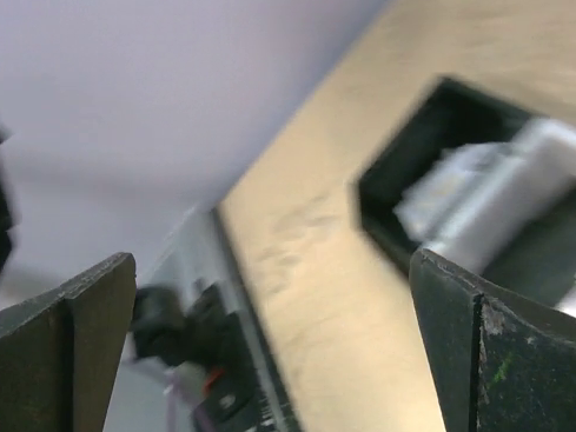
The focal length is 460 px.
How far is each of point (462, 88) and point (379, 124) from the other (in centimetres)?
17.9

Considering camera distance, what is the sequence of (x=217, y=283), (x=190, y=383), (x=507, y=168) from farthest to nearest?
(x=217, y=283)
(x=190, y=383)
(x=507, y=168)

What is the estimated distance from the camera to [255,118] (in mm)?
775

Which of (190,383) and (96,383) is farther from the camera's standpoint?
(190,383)

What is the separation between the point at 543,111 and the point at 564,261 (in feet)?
0.53

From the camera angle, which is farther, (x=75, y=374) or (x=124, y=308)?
(x=124, y=308)

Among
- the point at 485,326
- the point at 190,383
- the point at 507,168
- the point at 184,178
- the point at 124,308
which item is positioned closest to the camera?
the point at 485,326

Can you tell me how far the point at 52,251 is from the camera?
2.656ft

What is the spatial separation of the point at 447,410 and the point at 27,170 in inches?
29.47

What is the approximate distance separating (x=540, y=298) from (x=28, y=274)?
81.2 centimetres

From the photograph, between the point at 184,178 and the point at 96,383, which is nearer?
the point at 96,383

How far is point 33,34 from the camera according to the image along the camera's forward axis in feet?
1.96

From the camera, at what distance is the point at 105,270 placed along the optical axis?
0.401 feet

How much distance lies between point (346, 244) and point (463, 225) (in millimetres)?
198

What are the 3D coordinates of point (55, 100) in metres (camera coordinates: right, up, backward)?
(-0.338, 0.168, -0.657)

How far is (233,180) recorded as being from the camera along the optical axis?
33.08 inches

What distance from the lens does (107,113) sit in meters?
0.69

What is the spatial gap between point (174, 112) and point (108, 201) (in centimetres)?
20.1

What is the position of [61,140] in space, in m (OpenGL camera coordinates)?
(-0.347, 0.116, -0.695)

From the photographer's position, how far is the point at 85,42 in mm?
624

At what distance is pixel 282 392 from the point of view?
54.9 cm

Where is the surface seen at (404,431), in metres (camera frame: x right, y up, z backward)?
(0.106, -0.197, -0.425)

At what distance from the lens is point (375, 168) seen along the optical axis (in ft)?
1.55
